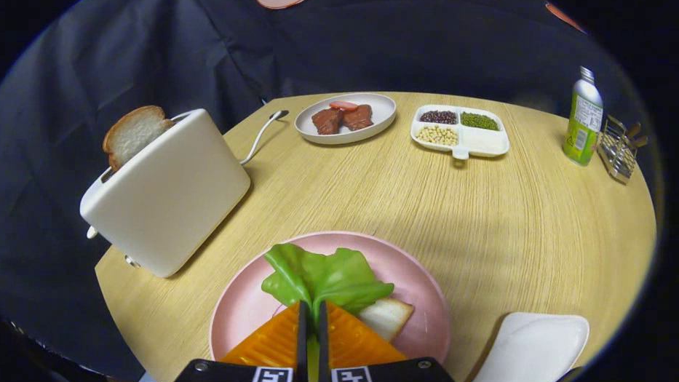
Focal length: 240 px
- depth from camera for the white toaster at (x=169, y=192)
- 230 mm
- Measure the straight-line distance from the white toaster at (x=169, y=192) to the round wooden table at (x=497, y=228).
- 375 mm
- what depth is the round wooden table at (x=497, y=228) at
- 217 mm
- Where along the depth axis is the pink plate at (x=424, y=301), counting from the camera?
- 166 mm
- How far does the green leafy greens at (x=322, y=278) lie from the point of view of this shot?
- 153 mm
